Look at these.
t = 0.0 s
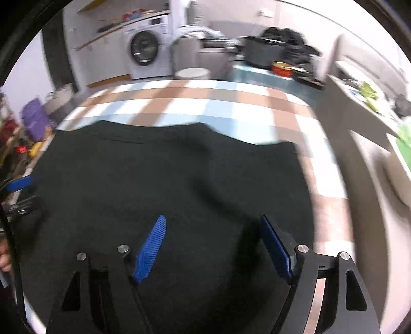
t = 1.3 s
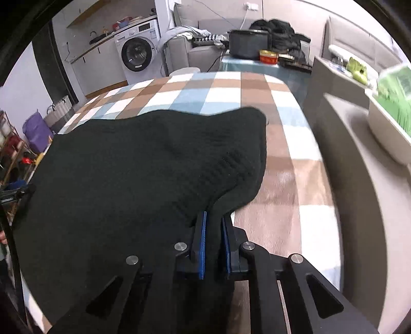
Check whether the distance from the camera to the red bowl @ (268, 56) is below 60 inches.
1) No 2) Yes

2)

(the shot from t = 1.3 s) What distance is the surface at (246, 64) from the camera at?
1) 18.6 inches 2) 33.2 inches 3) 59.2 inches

2)

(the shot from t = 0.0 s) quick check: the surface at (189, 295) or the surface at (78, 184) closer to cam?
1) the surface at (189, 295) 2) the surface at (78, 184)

1)

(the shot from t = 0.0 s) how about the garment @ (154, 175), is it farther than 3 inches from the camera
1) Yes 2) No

1)

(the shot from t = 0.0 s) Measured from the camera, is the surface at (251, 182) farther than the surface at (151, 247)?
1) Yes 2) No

1)

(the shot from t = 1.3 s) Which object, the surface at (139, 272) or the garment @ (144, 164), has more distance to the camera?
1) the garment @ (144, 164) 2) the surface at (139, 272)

1)

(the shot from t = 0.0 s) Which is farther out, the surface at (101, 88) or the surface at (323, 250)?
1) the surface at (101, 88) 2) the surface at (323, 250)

1)

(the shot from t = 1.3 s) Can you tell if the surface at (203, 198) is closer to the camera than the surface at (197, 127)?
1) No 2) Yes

2)

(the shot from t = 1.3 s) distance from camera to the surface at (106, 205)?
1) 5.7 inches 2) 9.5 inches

1)

